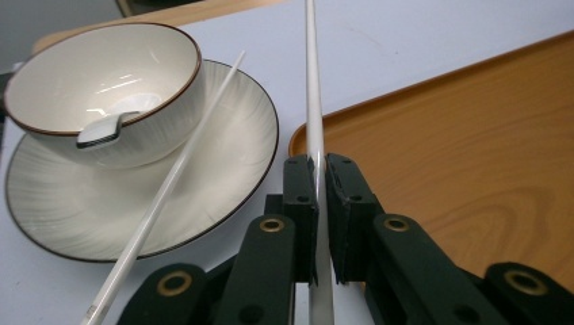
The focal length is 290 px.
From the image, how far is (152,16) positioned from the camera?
385 millimetres

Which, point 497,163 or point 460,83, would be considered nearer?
point 497,163

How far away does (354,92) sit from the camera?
275mm

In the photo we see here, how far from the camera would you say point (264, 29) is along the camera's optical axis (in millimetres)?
344

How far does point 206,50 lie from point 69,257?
240mm

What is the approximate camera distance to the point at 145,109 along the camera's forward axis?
219mm

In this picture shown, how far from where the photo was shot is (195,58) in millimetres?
199

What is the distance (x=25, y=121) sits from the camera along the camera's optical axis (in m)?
0.17

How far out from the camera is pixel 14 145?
0.797ft

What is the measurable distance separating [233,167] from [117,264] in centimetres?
9.7

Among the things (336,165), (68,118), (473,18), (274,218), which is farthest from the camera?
(473,18)

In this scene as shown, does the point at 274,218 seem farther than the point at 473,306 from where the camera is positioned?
Yes

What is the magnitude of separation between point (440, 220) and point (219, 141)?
0.552 feet

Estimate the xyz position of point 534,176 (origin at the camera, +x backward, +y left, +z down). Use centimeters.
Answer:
(-21.4, -18.2, 1.0)

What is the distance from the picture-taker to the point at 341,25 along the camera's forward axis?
0.35 metres

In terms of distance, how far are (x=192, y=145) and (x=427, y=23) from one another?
0.31 metres

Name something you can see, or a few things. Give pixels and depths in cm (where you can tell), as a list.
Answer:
- white plate (224, 178): 21.2 cm
- white bowl (102, 81): 21.0 cm
- white chopstick (312, 81)
- white spoon (102, 129): 12.9 cm

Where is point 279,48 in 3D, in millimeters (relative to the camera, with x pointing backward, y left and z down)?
(-320, 8, -125)
